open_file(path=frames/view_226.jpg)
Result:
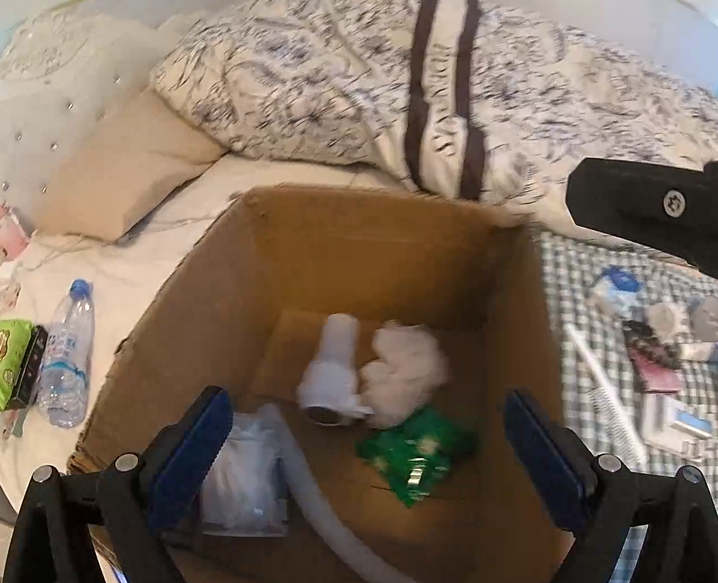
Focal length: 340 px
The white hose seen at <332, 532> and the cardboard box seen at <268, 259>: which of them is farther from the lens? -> cardboard box
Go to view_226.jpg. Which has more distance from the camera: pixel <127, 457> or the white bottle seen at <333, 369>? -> white bottle seen at <333, 369>
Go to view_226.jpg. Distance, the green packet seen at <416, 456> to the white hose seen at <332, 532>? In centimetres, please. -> 8.5
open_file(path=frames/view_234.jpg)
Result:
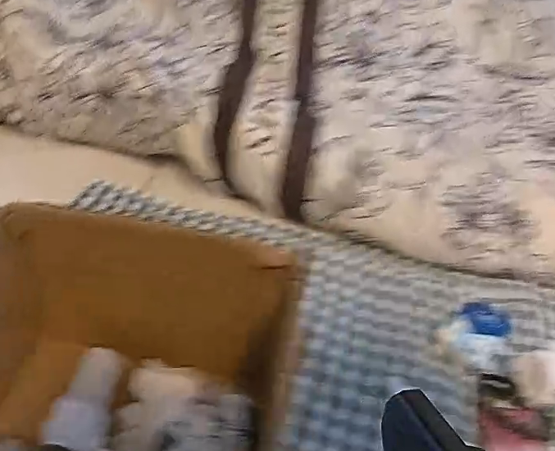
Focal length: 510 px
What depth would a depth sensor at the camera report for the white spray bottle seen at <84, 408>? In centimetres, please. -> 31.6
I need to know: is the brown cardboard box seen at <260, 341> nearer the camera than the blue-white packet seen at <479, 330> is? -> Yes
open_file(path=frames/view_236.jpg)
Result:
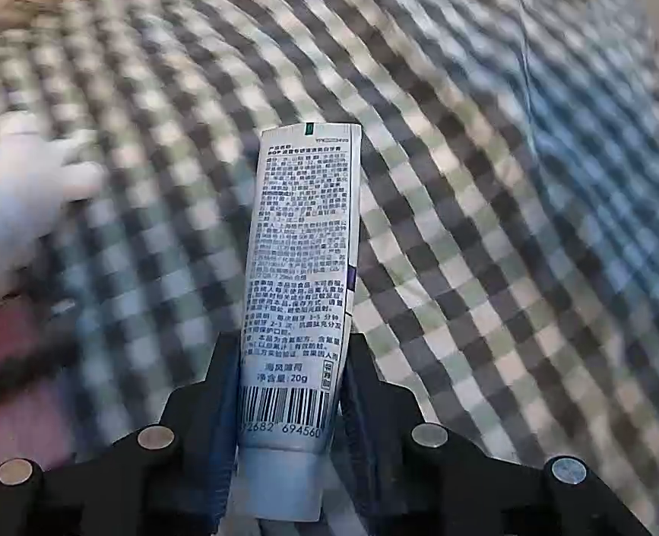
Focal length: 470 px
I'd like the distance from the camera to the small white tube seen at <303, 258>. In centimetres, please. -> 11.4
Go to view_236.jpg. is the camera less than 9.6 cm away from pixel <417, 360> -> No
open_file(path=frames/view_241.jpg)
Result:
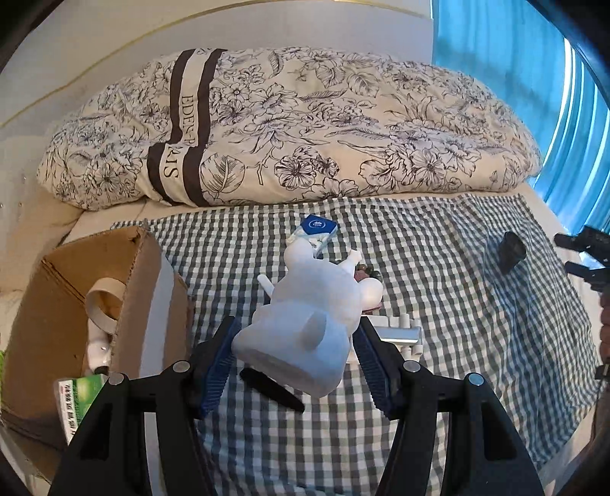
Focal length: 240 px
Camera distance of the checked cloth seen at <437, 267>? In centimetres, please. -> 31.4
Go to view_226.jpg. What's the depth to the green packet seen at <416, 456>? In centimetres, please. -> 22.9
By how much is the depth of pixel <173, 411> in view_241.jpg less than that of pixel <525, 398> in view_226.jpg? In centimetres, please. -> 4.5
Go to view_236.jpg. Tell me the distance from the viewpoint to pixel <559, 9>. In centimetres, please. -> 21.9
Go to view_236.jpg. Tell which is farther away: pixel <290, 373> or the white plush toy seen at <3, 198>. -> white plush toy seen at <3, 198>
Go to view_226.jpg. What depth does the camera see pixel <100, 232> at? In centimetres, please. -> 43.8
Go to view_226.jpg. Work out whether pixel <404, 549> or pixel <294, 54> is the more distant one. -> pixel <294, 54>
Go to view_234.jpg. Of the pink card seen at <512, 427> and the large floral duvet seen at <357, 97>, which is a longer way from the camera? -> large floral duvet
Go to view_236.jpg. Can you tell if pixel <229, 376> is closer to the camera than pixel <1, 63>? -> Yes
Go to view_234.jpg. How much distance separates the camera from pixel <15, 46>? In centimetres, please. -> 60.6
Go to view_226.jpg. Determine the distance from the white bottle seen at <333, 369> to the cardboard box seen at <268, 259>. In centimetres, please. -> 11.2
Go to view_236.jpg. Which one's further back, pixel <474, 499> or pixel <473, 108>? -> pixel <473, 108>
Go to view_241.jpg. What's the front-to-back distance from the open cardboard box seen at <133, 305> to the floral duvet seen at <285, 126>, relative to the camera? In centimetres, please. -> 32.5
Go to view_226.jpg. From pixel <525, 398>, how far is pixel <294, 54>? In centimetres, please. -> 66.6
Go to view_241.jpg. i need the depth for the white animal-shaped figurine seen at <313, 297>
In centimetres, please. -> 9.5
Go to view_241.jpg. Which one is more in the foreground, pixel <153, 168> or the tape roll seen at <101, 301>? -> tape roll seen at <101, 301>
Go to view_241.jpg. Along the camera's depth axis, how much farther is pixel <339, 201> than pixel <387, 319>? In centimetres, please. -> 14.3
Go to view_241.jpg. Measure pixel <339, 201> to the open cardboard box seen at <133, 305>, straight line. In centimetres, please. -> 36.1
